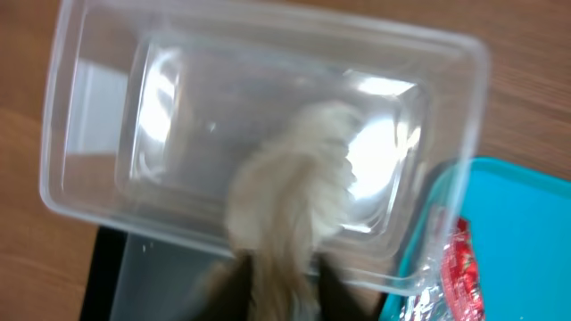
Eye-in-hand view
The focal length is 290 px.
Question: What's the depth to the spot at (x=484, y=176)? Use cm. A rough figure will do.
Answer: I'd say 30 cm.

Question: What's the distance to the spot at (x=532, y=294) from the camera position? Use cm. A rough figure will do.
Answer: That's 30 cm.

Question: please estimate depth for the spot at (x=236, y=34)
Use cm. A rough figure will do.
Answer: It's roughly 29 cm from the lens.

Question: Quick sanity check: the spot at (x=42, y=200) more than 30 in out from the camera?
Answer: No.

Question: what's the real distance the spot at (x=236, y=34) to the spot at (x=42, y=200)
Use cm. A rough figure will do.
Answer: It comes to 31 cm.

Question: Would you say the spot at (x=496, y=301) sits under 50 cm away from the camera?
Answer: Yes.

